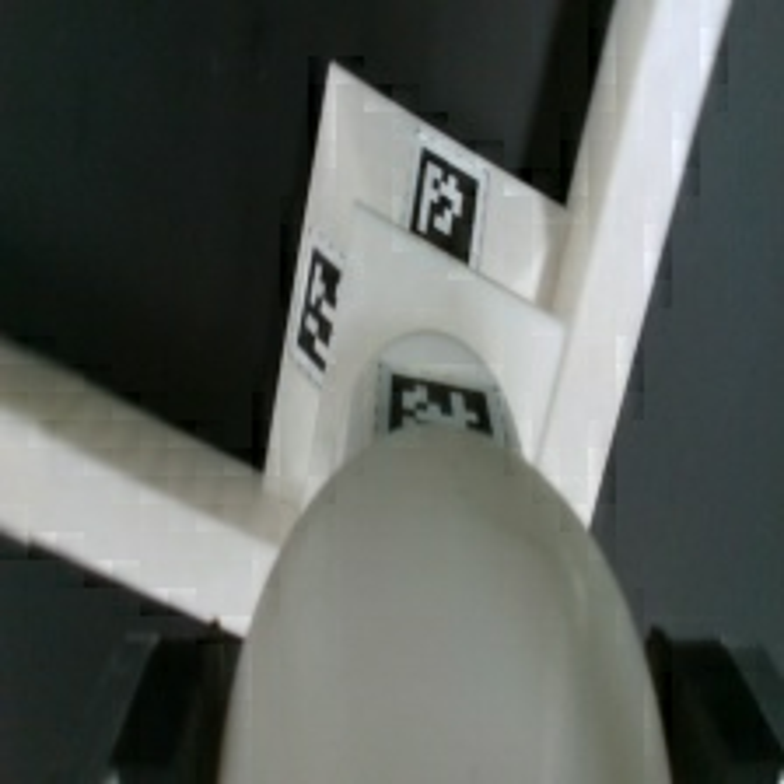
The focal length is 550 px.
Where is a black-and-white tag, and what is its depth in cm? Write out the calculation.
Position in the image: (446, 197)
Endpoints: (411, 196), (480, 205)
Span in the image = √((480 − 411)² + (205 − 196)²) = 70 px
Real span ≈ 2.3 cm
Distance = focal length × real span ÷ span in the image = 550 × 2.3 ÷ 70 = 18.1 cm
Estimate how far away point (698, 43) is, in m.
0.158
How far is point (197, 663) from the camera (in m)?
0.082
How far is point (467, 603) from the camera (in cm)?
6.7
